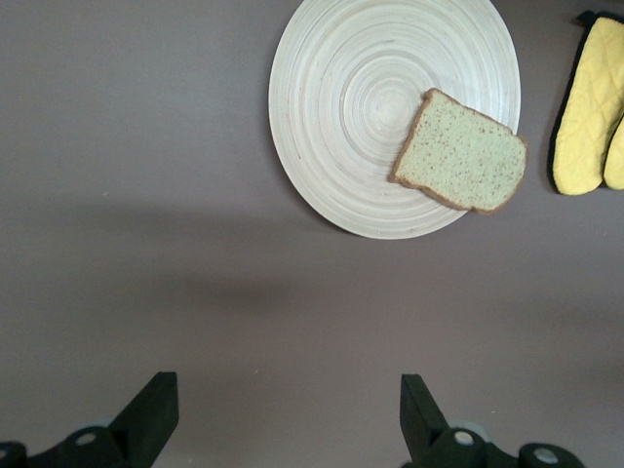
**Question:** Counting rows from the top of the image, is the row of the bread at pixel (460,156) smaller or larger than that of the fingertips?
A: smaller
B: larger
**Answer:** A

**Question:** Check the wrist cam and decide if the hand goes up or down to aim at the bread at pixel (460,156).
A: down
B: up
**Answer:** B

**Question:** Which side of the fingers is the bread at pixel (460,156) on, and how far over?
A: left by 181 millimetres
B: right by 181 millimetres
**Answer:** B

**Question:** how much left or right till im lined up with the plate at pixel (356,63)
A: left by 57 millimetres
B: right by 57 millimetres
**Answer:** B

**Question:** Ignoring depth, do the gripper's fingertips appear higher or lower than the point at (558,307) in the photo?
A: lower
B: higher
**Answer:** A

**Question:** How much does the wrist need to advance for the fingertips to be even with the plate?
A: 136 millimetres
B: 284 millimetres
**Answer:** B

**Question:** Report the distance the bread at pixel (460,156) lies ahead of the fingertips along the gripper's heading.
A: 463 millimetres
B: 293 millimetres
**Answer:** B

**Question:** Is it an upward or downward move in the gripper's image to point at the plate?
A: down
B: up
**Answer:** B

